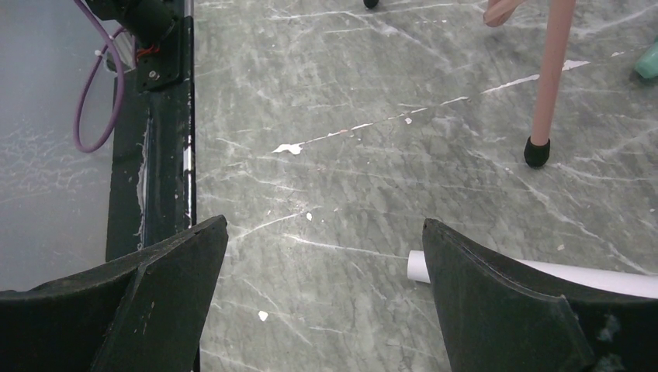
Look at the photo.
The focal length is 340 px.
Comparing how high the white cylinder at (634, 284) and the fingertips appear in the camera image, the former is lower.
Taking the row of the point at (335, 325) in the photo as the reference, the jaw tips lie above it.
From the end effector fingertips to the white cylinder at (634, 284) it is 233 mm.
